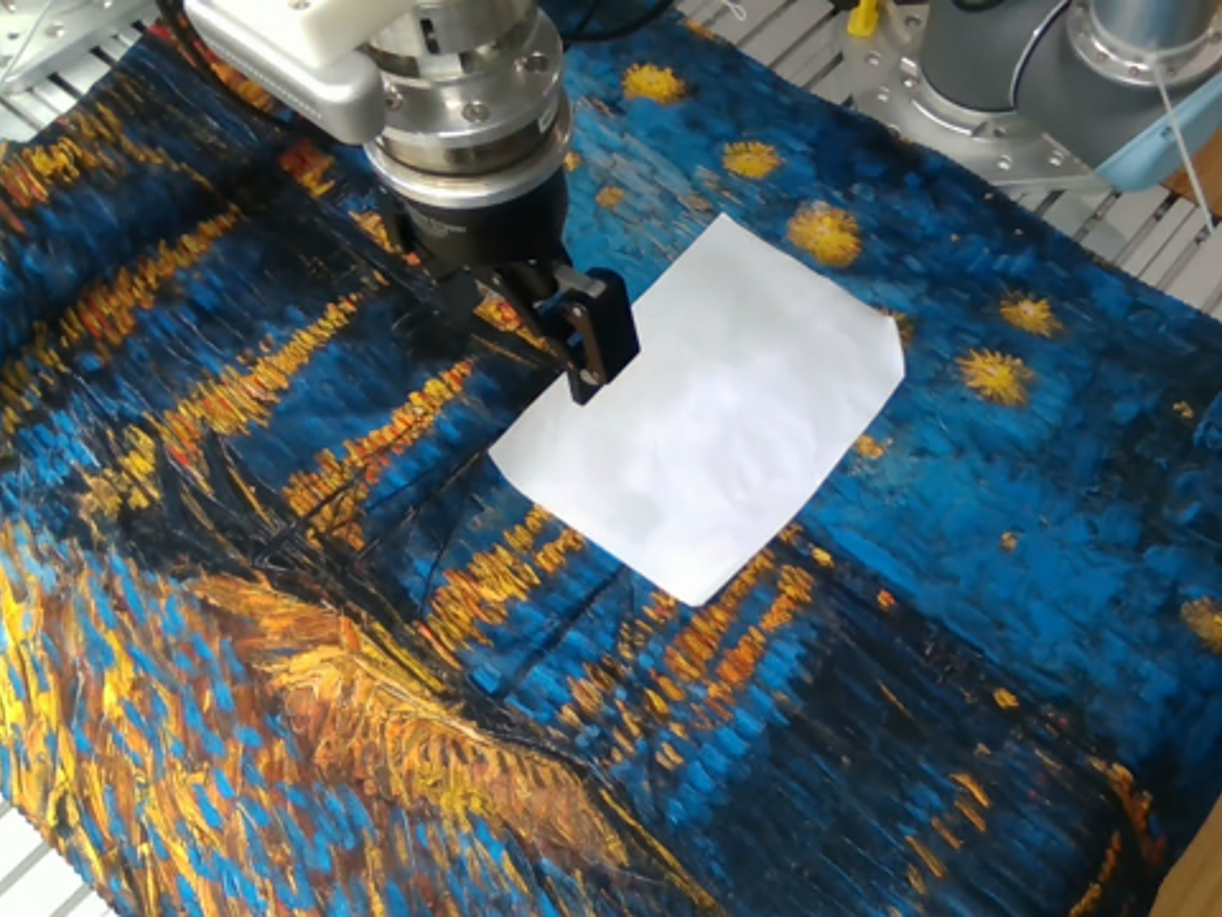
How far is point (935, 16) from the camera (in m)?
0.959
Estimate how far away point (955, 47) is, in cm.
95.4
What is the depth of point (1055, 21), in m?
0.891
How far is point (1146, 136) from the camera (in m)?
0.858
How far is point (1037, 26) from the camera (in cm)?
89.7
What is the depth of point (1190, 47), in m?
0.808
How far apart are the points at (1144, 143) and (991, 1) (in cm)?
16.4
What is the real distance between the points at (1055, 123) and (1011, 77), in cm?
5.1
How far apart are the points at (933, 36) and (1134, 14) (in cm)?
21.8
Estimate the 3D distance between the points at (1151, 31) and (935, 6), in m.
0.214
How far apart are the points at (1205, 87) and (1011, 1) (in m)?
0.161
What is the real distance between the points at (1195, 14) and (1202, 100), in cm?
7.9
